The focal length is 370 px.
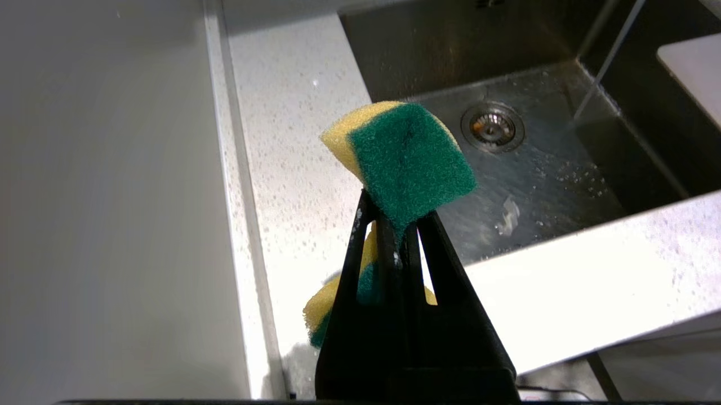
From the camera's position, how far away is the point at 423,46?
61.9cm

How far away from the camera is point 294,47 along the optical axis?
0.499 meters

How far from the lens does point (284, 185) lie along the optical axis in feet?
1.273

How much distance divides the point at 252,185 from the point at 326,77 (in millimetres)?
176

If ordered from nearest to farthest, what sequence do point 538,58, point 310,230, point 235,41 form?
point 310,230 → point 235,41 → point 538,58

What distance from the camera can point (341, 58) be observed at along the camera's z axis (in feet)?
1.588

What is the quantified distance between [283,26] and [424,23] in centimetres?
22.8

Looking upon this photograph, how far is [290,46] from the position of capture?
0.500 metres

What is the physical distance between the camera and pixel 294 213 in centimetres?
37.1

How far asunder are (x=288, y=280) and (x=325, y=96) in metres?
0.236

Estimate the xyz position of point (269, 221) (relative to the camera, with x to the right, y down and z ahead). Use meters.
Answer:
(-0.091, 0.013, 0.367)

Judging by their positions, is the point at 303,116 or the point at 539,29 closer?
the point at 303,116

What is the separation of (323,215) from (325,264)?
55mm

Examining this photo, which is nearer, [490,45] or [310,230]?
[310,230]

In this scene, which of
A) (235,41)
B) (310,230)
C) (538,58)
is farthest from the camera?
(538,58)

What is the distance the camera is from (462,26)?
2.018 feet

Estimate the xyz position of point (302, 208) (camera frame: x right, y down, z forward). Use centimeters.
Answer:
(-5.9, 0.1, 37.4)

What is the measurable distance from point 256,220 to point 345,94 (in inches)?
7.63

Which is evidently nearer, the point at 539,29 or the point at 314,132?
the point at 314,132

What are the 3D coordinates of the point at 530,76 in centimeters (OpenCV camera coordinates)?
(32.4, -25.1, 70.2)

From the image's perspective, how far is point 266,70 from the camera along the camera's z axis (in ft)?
1.571

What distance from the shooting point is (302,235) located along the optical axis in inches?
14.07

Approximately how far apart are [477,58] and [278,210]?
1.627 feet
